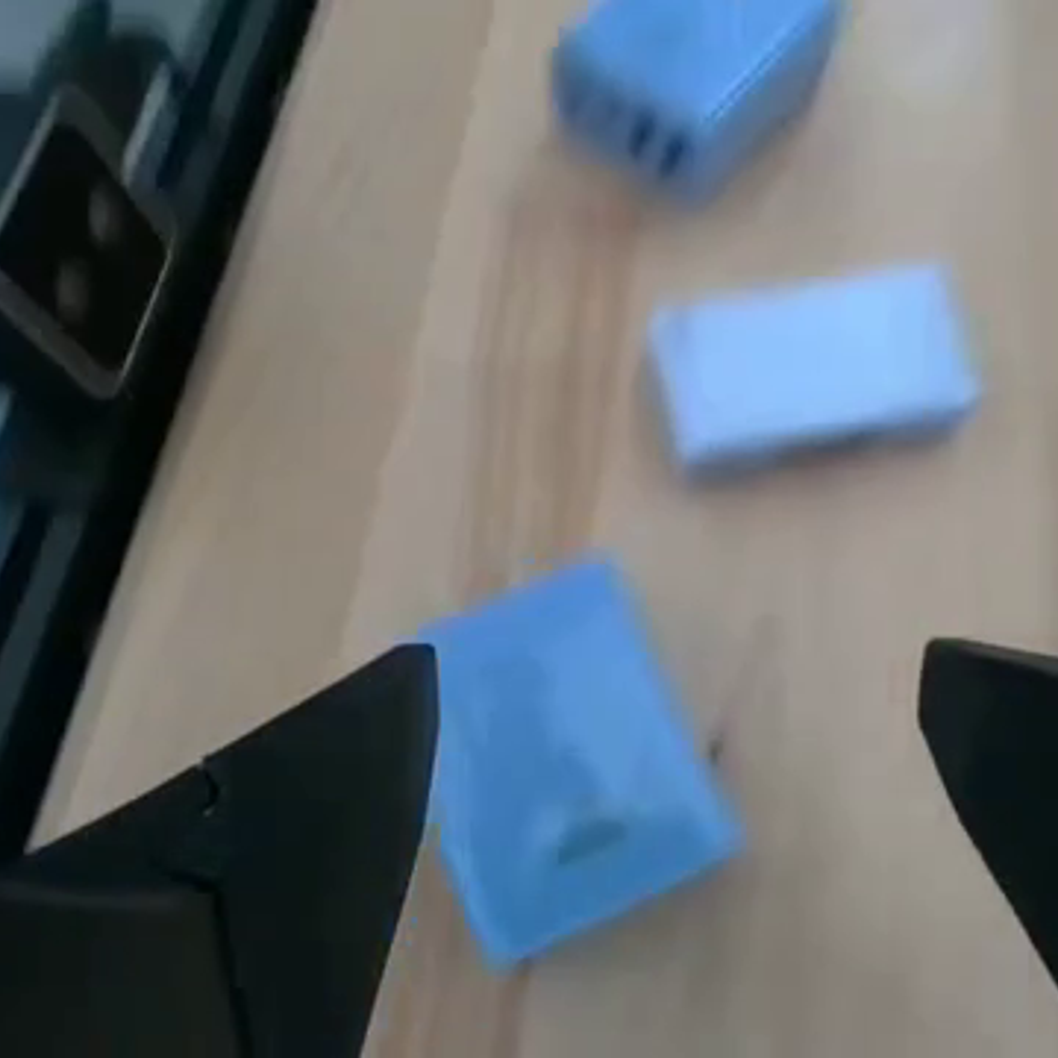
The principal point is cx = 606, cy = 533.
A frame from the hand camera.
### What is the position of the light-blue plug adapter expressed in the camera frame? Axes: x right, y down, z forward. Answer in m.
(-0.006, 0.039, 0.156)

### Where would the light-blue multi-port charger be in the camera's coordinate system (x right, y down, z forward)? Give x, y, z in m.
(0.020, -0.099, 0.210)

